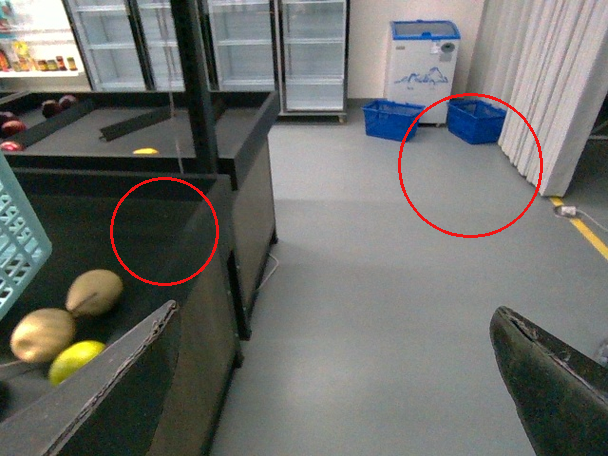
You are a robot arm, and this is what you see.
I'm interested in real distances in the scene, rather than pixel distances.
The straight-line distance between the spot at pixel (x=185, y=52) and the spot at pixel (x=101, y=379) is 0.879 m.
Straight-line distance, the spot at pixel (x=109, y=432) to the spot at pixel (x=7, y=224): 0.487 m.
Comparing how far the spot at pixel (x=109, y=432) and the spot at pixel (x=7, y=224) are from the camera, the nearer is the spot at pixel (x=109, y=432).
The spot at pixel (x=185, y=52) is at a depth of 0.812 m.
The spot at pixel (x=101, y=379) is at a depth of 0.069 m.
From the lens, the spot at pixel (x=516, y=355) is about 0.088 m away.
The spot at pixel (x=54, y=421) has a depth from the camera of 0.061 m.
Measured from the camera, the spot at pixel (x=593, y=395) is 0.068 m away.
